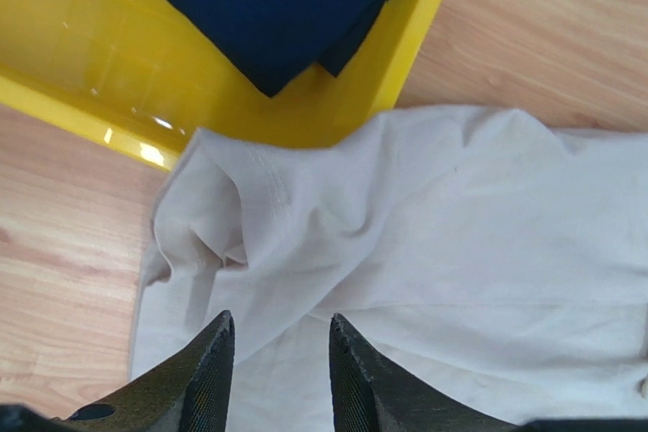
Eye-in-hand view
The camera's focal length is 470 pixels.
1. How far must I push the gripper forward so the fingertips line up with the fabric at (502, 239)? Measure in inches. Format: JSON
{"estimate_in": 6.1}
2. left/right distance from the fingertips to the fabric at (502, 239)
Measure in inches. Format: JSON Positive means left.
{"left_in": -6.3}
